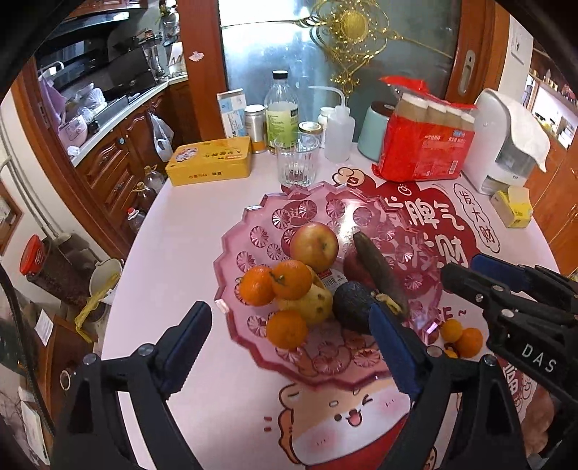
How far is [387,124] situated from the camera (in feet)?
1.268

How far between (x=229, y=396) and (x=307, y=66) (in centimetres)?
65.3

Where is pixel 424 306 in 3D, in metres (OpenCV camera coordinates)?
(0.160, 0.071, 0.219)

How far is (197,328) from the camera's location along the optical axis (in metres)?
0.094

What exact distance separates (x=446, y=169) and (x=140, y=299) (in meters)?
0.689

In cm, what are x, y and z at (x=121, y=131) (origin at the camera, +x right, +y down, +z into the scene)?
(-101.2, -69.4, 94.0)

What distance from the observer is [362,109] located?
1.567 feet

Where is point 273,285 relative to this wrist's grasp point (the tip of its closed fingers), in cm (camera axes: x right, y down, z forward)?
(-1.3, 0.2, 7.4)

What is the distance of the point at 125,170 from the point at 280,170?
1.218 meters

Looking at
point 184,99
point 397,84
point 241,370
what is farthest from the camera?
point 184,99

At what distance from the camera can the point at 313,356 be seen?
0.212 metres

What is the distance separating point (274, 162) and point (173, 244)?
276 mm

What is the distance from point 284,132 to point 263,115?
0.064 m

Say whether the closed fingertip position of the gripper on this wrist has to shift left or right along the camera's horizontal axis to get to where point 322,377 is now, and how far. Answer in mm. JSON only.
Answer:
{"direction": "right", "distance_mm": 32}

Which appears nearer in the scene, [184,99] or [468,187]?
[468,187]

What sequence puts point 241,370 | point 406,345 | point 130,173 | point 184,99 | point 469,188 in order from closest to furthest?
point 406,345 → point 241,370 → point 469,188 → point 130,173 → point 184,99

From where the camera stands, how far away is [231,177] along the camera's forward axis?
43.5 cm

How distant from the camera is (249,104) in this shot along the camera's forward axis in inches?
18.85

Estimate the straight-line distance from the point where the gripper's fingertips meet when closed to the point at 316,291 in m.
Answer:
0.103

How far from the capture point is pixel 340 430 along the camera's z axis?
188mm

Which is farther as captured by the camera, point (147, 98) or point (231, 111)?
point (147, 98)

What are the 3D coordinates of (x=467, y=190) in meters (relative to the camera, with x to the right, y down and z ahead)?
(0.487, -0.147, 0.442)

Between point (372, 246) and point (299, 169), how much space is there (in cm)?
21.0

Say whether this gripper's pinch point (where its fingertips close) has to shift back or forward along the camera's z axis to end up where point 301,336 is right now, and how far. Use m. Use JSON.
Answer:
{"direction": "forward", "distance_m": 0.070}

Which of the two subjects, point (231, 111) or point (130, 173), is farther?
point (130, 173)

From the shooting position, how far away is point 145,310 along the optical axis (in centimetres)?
27.6

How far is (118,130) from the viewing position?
90.5 cm
